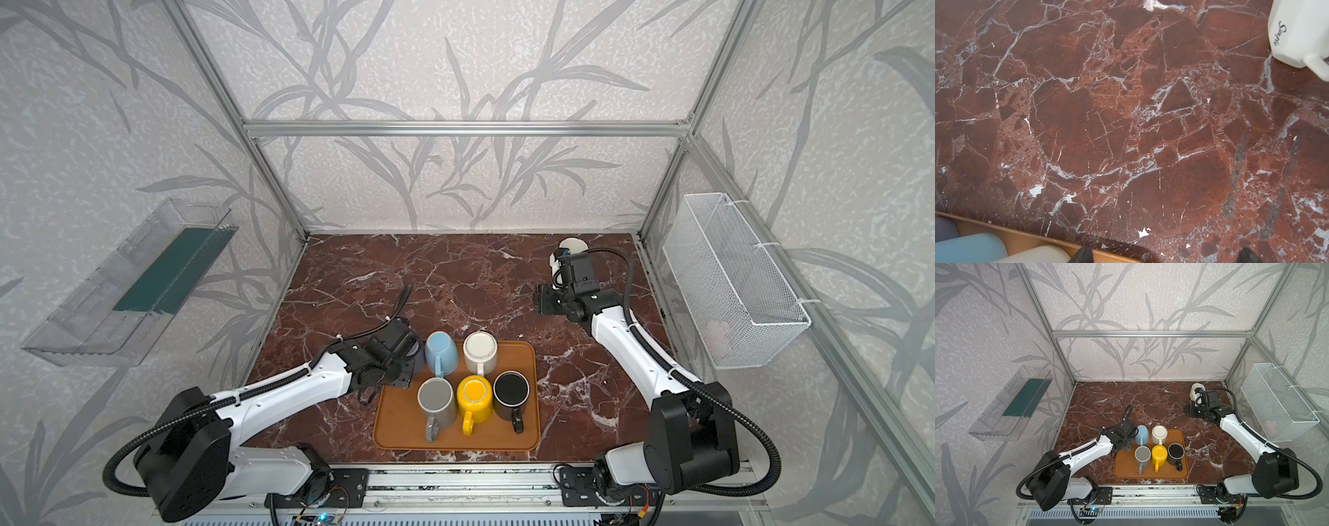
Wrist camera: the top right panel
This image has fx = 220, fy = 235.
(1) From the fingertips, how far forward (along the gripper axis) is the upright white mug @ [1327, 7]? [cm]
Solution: ~11.5 cm
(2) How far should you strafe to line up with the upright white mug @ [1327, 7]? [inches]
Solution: right: 4.8 in
